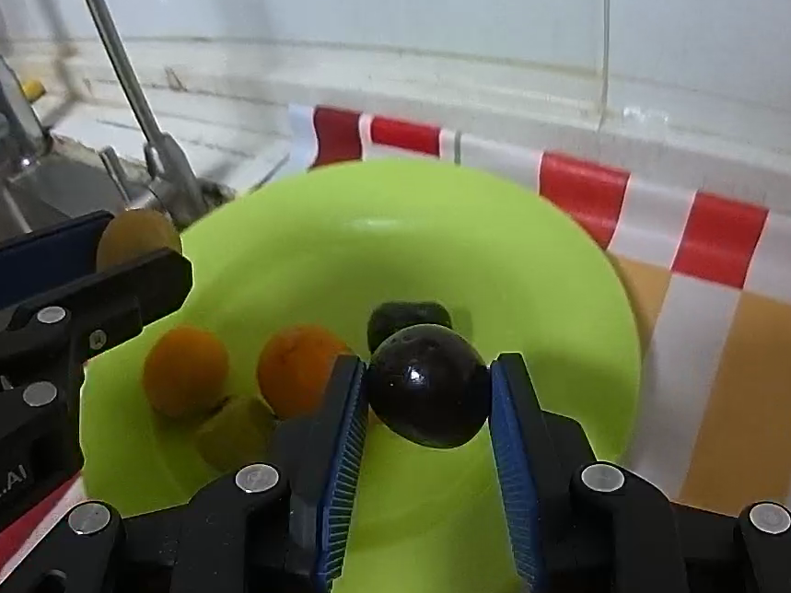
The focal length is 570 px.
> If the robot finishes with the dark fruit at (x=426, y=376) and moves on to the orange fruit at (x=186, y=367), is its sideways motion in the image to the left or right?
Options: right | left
left
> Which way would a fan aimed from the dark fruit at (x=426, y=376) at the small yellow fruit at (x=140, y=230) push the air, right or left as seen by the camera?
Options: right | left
left
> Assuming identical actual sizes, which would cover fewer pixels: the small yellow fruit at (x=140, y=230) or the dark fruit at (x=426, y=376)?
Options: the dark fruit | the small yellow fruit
the small yellow fruit
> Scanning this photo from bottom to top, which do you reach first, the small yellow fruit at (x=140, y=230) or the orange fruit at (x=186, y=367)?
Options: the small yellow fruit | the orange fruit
the orange fruit
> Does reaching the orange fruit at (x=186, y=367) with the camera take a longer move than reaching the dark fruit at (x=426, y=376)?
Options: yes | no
yes
